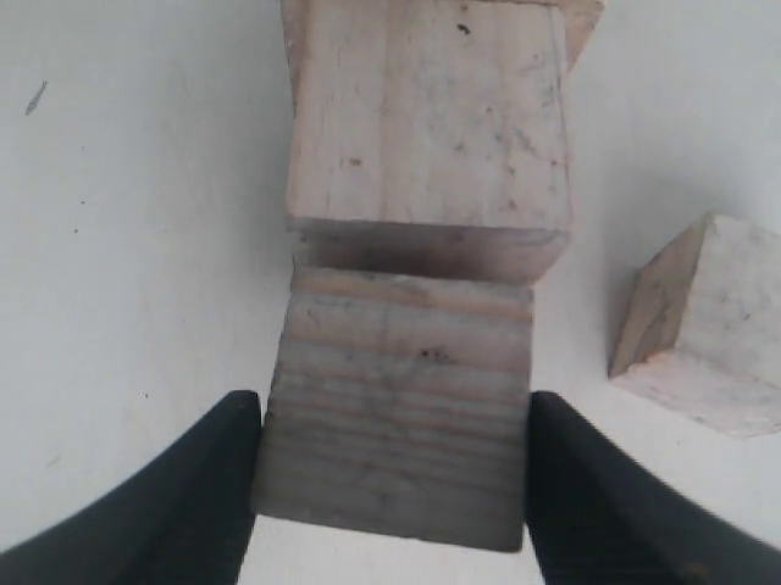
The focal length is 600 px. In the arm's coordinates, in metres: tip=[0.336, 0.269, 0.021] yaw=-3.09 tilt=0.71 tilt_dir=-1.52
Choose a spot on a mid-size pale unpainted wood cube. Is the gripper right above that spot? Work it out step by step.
Mid-size pale unpainted wood cube: at (698, 350)
Spot straight below the gripper: (385, 427)
Error right in the image ≈ 0.071 m
Error up in the image ≈ 0.019 m
Image right, in the arm's axes = (cos(yaw), sin(yaw)) = (cos(-3.09), sin(-3.09)) = (-0.999, -0.052)
Image up, in the arm's axes = (-sin(yaw), cos(yaw)) = (0.052, -0.999)
Move = error right · image right + error up · image up = 0.071 · (-0.999, -0.052) + 0.019 · (0.052, -0.999) = (-0.070, -0.023) m
Goal = tip + move = (0.336, 0.269) + (-0.070, -0.023) = (0.266, 0.246) m
Length of the move = √((-0.070)² + (-0.023)²) = 0.074 m
Lined up (within 0.02 m)? 0.074 ≥ 0.02, so no
